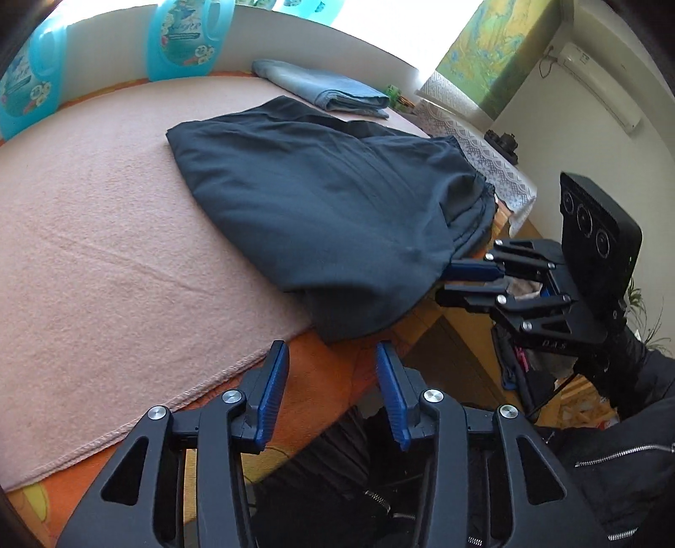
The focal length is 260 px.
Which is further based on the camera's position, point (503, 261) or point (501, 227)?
point (501, 227)

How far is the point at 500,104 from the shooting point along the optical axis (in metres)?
1.396

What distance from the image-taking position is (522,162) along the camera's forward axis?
1.622 meters

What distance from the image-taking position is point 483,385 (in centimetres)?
58.6

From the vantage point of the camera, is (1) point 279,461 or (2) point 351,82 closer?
(1) point 279,461

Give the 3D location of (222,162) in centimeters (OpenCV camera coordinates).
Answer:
(-9.0, -9.6, 18.4)

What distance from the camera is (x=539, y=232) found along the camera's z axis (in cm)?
173.8

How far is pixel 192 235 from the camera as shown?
15.2 centimetres

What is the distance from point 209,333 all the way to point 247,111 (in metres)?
0.276

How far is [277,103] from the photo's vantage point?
0.903 ft

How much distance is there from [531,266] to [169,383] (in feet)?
0.864

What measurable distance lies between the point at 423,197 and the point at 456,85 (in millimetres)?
1229

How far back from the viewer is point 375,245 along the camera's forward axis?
0.483ft

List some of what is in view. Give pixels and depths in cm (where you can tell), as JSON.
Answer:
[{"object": "lace-covered stand", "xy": [477, 148]}, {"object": "folded blue garment", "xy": [325, 85], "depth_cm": 43.3}, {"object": "pink blanket", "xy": [106, 253]}, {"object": "dark pants", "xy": [321, 202]}, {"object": "orange patterned cloth", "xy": [328, 375], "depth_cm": 13.9}]

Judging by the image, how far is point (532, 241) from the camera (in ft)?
0.620

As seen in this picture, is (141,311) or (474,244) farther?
(474,244)

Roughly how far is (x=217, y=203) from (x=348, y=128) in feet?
0.790

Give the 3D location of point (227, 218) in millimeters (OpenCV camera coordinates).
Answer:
(-67, -39, 154)
